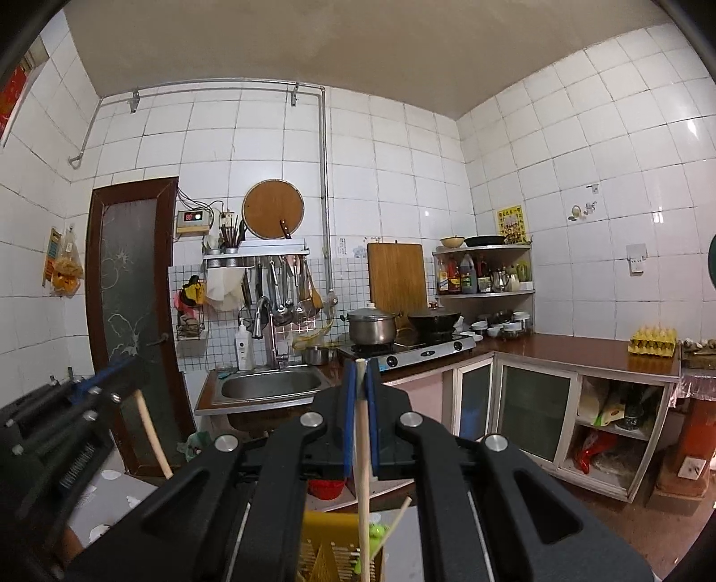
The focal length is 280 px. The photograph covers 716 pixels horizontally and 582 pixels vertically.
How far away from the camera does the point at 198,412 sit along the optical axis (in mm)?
817

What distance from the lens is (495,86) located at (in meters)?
1.55

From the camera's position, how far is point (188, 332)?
1.15 metres

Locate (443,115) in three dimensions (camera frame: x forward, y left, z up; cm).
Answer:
(210.7, -79.3, 167.3)

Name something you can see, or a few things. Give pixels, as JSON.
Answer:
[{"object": "ceiling", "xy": [358, 49]}, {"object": "yellow holder", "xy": [329, 550]}, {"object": "tiles", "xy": [691, 127]}]

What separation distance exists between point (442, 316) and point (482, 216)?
1.18 metres

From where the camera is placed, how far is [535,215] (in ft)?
5.32

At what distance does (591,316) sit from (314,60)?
2.43 metres

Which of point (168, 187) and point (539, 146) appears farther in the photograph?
point (539, 146)

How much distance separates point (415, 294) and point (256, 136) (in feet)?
4.92

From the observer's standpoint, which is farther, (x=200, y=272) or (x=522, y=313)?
(x=522, y=313)

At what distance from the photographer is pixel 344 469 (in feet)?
0.21

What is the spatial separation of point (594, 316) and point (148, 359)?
2.70m

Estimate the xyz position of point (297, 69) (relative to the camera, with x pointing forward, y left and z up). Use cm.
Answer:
(139.0, 42.3, 153.4)

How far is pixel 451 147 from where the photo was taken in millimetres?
2120

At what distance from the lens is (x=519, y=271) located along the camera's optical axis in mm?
1736

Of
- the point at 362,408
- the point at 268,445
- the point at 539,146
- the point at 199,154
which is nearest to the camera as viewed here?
the point at 268,445

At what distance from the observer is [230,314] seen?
4.613 feet
